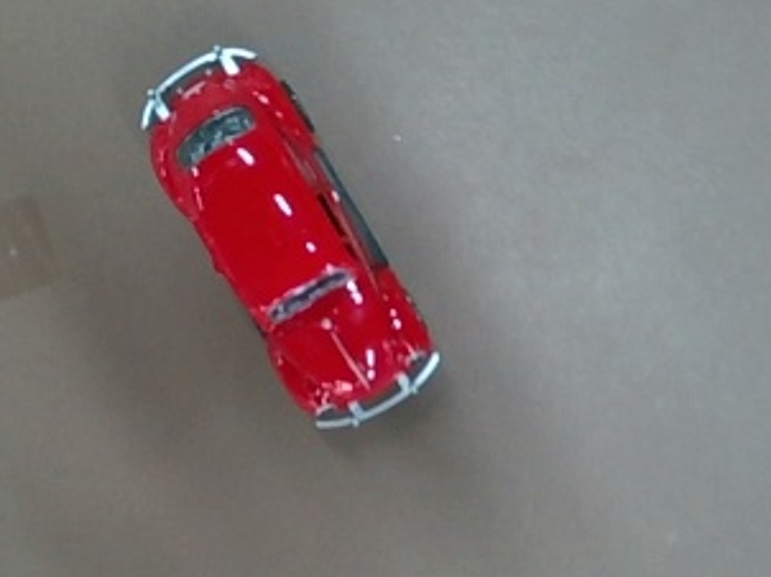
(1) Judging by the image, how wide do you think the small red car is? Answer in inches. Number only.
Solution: 1.7
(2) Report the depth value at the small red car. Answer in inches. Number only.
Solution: 10.6
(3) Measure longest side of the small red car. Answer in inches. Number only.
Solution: 4.6
